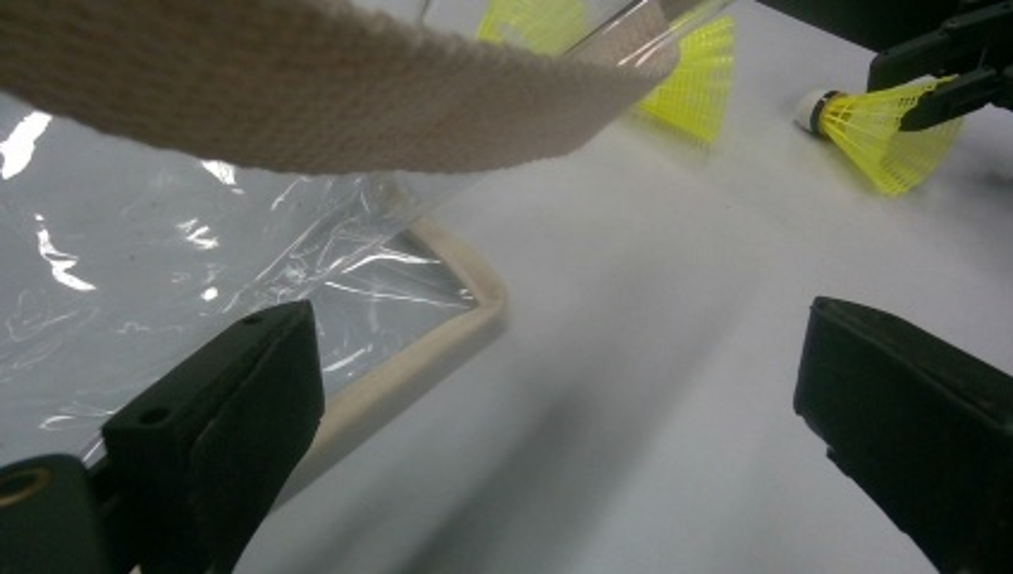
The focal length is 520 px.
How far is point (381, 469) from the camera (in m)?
0.14
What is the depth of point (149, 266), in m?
0.16
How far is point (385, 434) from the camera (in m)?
0.14
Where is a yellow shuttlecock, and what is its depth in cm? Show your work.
Pixel: (894, 156)
Edges: (875, 91), (884, 193)
Size in pixels = sqrt((884 - 875)**2 + (193 - 91)**2) = 102 px
True size ~ 5.9 cm
Depth = focal length * true size / size in pixels = 520 * 5.9 / 102 = 30.1 cm
